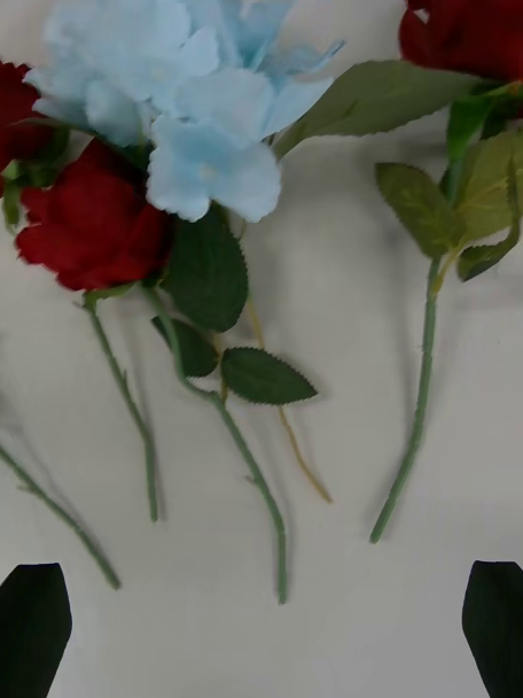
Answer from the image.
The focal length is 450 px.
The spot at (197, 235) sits 24.2 centimetres from the camera.
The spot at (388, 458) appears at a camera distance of 27.0 centimetres.
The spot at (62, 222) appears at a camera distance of 21.3 centimetres.
